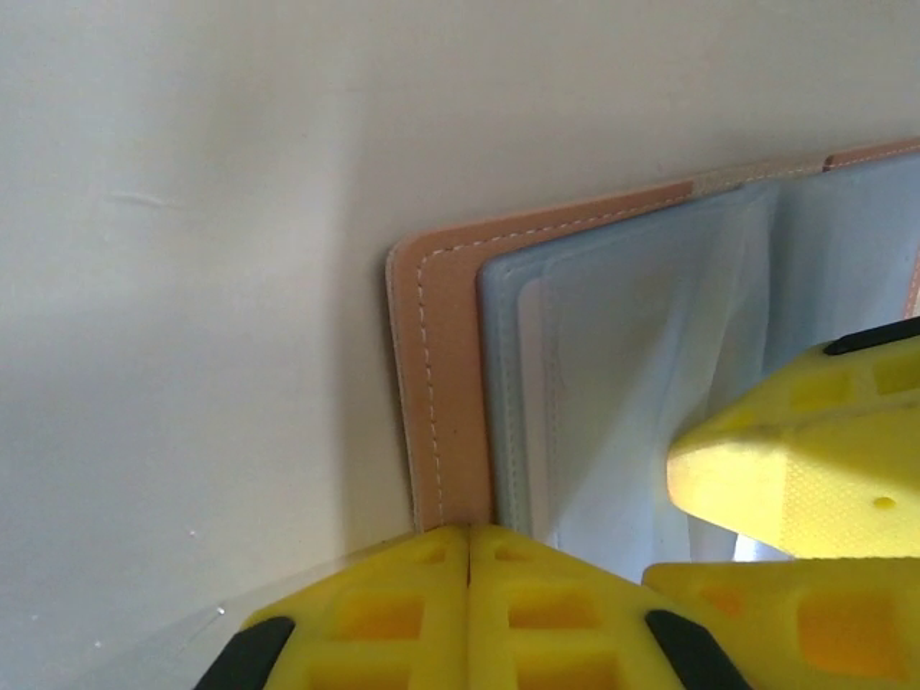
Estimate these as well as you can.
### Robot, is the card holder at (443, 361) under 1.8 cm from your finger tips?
no

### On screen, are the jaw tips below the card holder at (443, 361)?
yes

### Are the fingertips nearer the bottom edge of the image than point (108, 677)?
no

